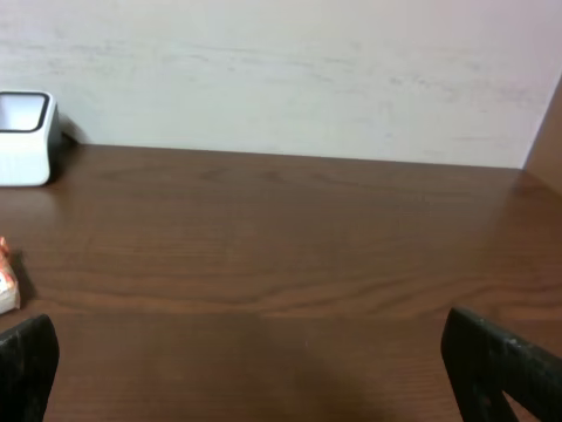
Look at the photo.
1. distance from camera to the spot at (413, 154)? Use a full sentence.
The photo places the spot at (413, 154) at a depth of 0.666 m.
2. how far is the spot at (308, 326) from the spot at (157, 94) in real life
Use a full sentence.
The straight-line distance between the spot at (157, 94) and the spot at (308, 326) is 0.411 m.
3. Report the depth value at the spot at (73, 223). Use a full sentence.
In camera coordinates, the spot at (73, 223) has a depth of 0.393 m.
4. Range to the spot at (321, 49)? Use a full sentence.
The spot at (321, 49) lies at roughly 0.556 m from the camera.
